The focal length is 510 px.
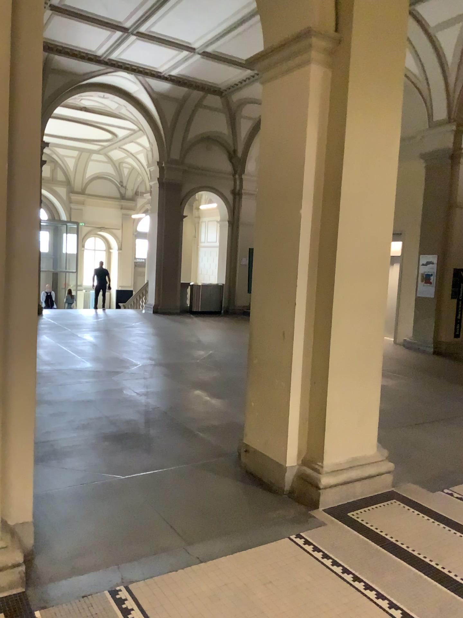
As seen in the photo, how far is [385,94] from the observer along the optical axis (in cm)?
365

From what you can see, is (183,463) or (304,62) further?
(183,463)

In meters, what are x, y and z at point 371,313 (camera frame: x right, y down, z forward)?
(1.02, 0.08, 3.70)

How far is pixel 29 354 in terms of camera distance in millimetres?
2707

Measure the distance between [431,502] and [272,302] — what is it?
1.83 metres

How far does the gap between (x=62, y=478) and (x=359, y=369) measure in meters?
2.32

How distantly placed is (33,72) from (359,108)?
214 centimetres

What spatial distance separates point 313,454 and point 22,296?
2306 mm

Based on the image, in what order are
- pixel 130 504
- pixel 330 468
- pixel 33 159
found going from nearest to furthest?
pixel 33 159, pixel 130 504, pixel 330 468

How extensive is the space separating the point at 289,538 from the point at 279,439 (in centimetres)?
84

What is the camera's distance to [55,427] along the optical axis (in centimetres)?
482

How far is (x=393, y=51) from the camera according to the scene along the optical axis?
143 inches

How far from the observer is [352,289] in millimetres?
3621

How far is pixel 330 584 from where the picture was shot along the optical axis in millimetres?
2652

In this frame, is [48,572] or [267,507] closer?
[48,572]

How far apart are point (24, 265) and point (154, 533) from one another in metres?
1.74

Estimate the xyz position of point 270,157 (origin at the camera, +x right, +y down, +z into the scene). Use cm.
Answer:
(30, -110, 388)

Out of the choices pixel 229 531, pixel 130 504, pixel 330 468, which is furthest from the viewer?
pixel 330 468

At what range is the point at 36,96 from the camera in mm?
2520

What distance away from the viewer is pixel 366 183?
3.64 metres

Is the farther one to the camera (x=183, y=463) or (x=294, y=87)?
(x=183, y=463)

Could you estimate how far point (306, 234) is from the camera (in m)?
3.69

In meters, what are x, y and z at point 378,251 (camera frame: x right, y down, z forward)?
(1.08, -0.37, 3.72)
